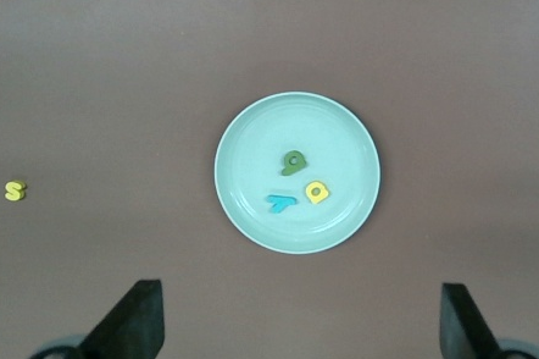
Would the gripper still be short of the round pale mint-green plate at <311, 125> after advancing 26 cm in the direction it points?
Answer:
yes
In the wrist cam view, is the round pale mint-green plate at <311, 125> up or down from where the gripper points, and by how much, in cm? Use signs: + is down.
Answer:
-0.7
